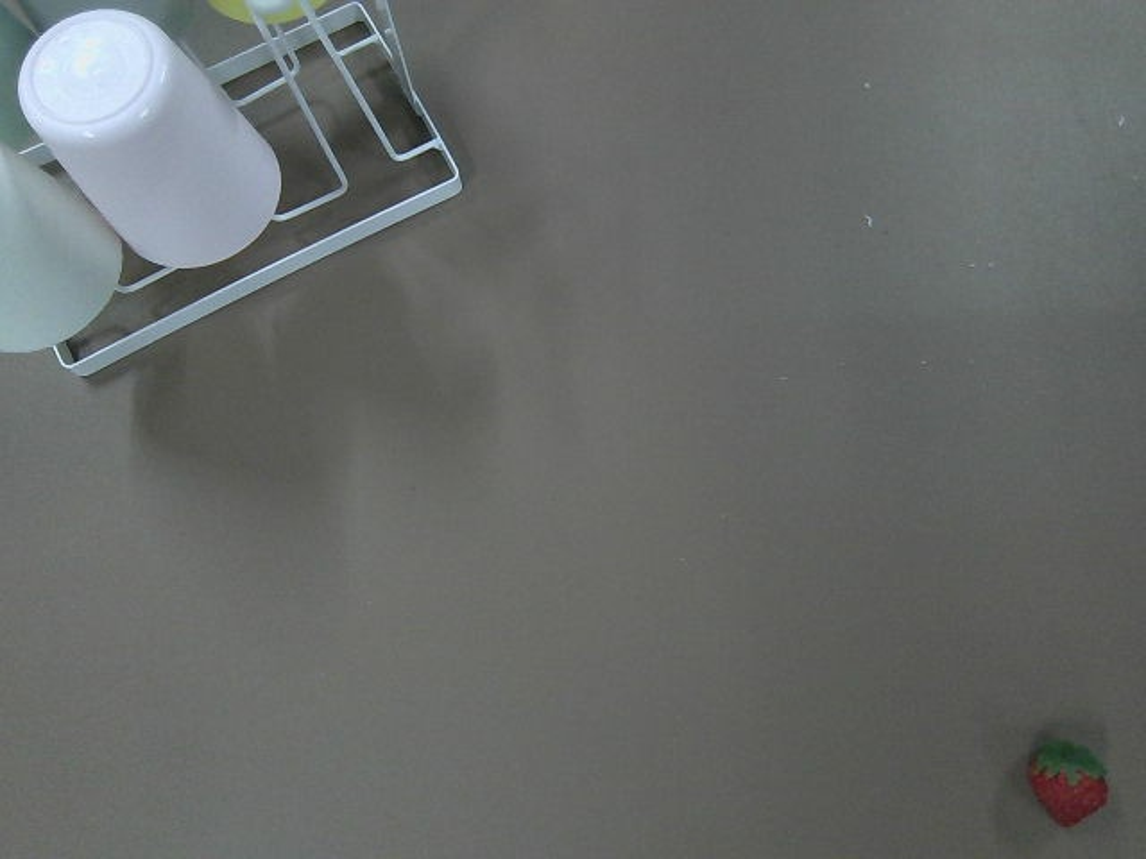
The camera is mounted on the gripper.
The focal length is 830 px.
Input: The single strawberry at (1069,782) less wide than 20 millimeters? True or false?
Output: False
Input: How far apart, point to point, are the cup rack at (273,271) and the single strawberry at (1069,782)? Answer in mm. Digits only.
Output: 453
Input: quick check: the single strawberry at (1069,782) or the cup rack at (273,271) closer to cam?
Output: single strawberry
